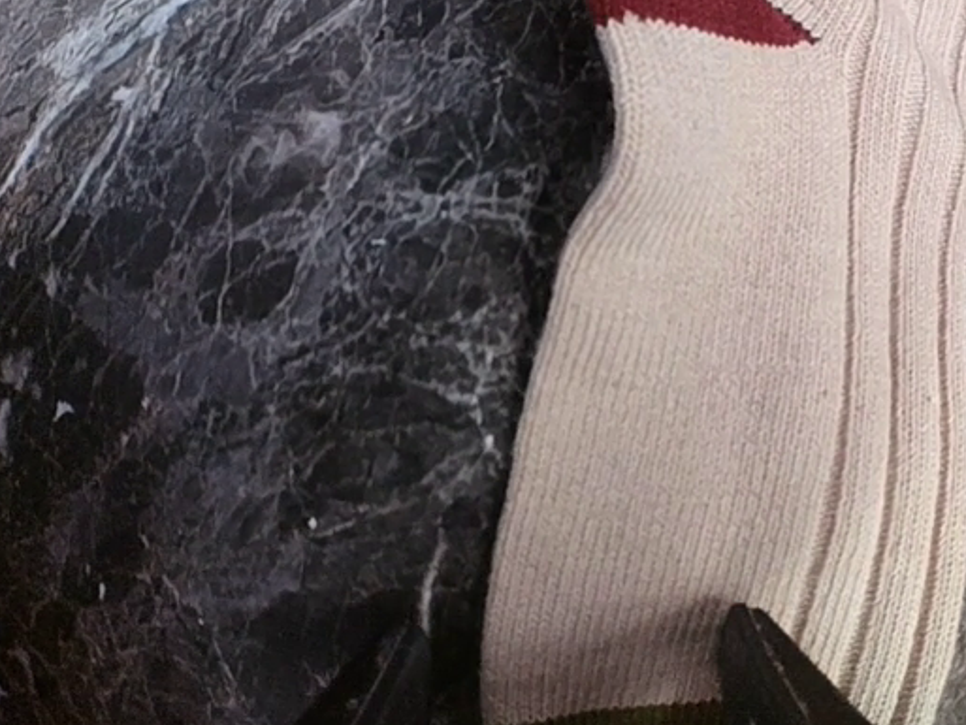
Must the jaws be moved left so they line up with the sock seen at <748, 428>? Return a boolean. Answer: False
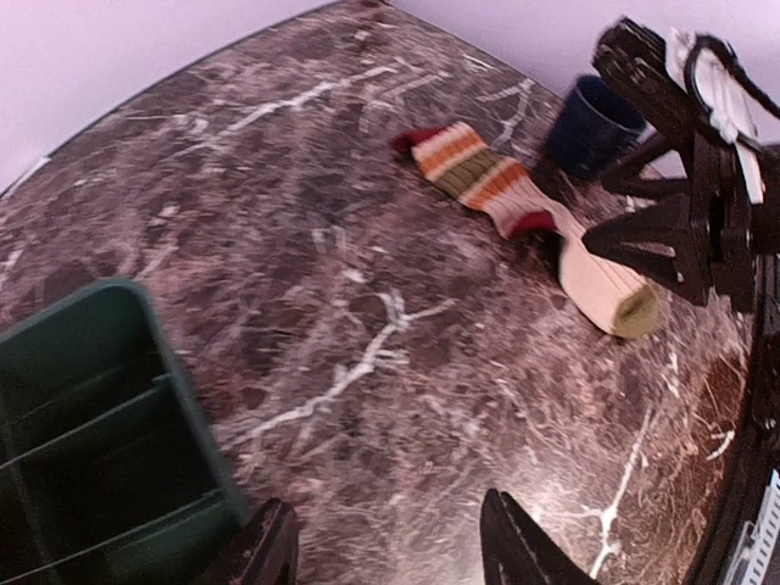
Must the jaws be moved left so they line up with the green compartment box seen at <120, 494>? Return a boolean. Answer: True
